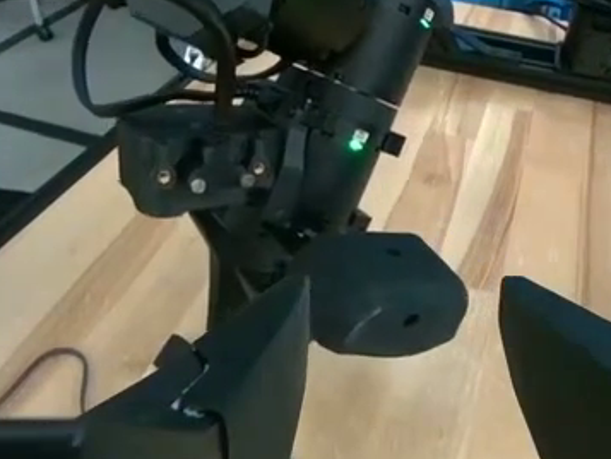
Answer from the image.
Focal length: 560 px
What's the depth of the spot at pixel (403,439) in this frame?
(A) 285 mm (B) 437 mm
A
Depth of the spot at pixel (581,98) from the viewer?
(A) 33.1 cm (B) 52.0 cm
B
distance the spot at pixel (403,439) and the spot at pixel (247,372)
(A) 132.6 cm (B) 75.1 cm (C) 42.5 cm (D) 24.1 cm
D
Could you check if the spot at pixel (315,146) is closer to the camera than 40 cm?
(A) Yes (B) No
A
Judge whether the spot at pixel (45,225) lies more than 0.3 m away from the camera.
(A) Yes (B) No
A
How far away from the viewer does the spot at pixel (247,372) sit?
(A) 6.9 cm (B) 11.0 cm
A
